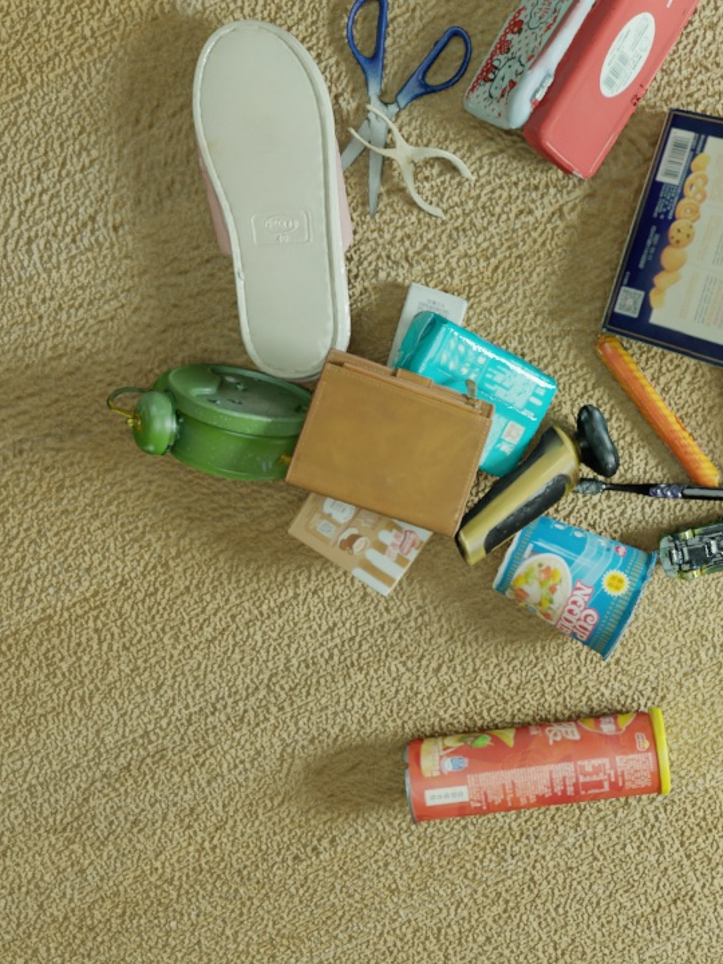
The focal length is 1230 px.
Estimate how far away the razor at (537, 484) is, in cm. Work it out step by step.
Opposite edges: (454, 536), (611, 436)
Actual size parallel to the image plane: about 14.4 cm
Size in the image = sqrt((611 - 454)^2 + (536 - 436)^2) = 186 px
Distance = focal length * actual size / size in the image = 1230 * 14.4 / 186 = 95.2 cm
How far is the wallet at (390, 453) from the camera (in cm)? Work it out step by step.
Opposite edges: (304, 419), (476, 476)
Actual size parallel to the image plane: about 13.2 cm
Size in the image = sqrt((476 - 304)^2 + (476 - 419)^2) = 181 px
Distance = focal length * actual size / size in the image = 1230 * 13.2 / 181 = 89.7 cm
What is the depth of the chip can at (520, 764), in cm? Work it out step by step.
Opposite edges: (406, 781), (667, 749)
Actual size parallel to the image plane: about 21.8 cm
Size in the image = sqrt((667 - 406)^2 + (781 - 749)^2) = 263 px
Distance = focal length * actual size / size in the image = 1230 * 21.8 / 263 = 102.0 cm
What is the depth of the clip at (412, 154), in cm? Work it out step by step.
Opposite edges: (373, 104), (467, 179)
Actual size parallel to the image plane: about 9.3 cm
Size in the image = sqrt((467 - 373)^2 + (179 - 104)^2) = 120 px
Distance = focal length * actual size / size in the image = 1230 * 9.3 / 120 = 95.3 cm
